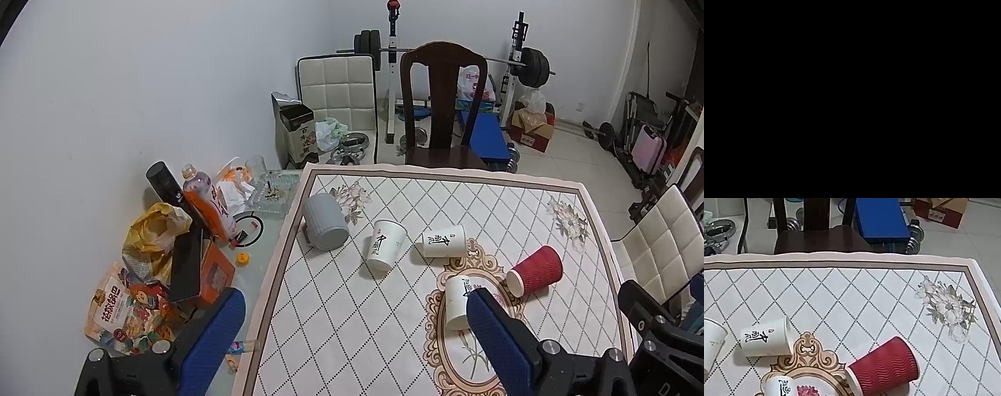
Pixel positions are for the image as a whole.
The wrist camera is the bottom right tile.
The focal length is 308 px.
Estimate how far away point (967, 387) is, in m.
0.562
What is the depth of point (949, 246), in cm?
205.2
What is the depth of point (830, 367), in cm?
56.8
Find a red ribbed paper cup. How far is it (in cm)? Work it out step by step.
Position in the image: (884, 367)
Opposite edges: (848, 383), (913, 354)
Span in pixels = sqrt((913 - 848)^2 + (383 - 354)^2) = 71 px
True span ≈ 11.8 cm
Depth = focal length * true span / span in pixels = 308 * 11.8 / 71 = 51.2 cm
